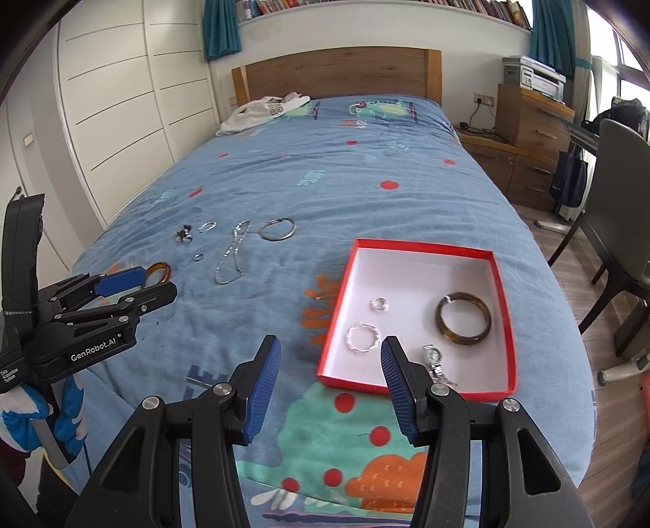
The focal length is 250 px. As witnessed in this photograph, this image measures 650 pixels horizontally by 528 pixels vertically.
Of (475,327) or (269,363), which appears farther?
(475,327)

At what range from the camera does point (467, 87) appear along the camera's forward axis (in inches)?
47.49

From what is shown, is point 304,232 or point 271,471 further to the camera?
point 304,232

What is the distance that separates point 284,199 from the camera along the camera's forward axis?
1.761ft

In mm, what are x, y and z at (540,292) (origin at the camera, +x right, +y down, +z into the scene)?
(330, 24, 291)

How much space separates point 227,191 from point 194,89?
1672 millimetres

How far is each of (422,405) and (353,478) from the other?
185mm

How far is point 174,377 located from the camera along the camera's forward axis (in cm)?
26.8

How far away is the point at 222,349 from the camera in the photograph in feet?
0.965

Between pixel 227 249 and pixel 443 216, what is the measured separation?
1.344 feet

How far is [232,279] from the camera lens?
14.80 inches

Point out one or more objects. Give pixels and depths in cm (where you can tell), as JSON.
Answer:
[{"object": "watch", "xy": [435, 361], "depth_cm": 25.0}, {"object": "brown bangle", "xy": [463, 323]}, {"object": "red box", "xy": [503, 308], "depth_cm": 24.5}, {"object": "silver chain", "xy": [230, 256]}, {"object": "beaded silver ring", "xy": [362, 338]}, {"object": "wooden headboard", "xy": [337, 74], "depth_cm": 134.3}]

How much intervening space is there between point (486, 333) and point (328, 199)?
1.319ft

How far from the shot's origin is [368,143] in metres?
0.806

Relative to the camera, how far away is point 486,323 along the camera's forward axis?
0.266 meters

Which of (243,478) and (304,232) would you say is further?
(304,232)

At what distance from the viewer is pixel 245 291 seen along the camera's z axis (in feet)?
1.165

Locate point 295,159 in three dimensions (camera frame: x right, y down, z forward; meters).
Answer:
(-0.112, -0.371, 0.726)
